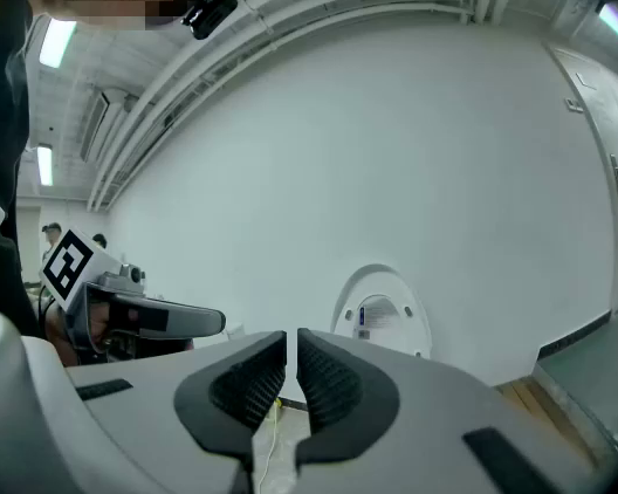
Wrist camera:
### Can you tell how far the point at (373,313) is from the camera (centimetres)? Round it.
75

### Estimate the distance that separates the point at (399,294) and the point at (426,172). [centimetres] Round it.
57

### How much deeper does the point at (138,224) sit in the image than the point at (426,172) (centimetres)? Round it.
98

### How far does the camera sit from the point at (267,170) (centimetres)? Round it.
101

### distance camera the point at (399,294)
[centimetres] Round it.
73

